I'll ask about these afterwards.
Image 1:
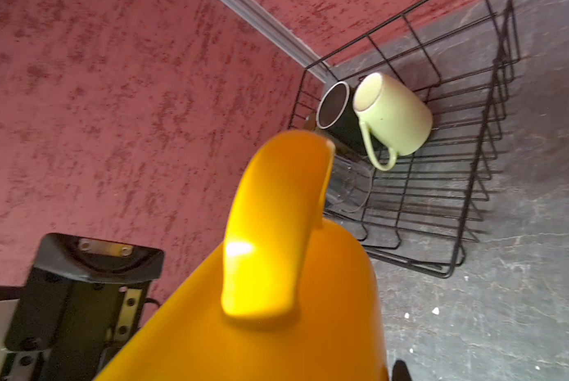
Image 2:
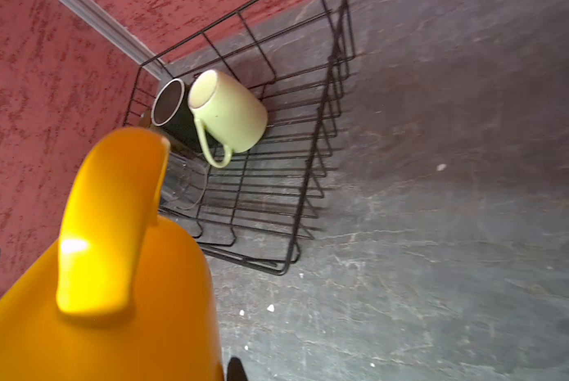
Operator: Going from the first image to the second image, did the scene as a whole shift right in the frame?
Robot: no
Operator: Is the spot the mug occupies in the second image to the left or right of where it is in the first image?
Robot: left
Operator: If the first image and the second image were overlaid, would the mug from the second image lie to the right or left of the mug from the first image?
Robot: left
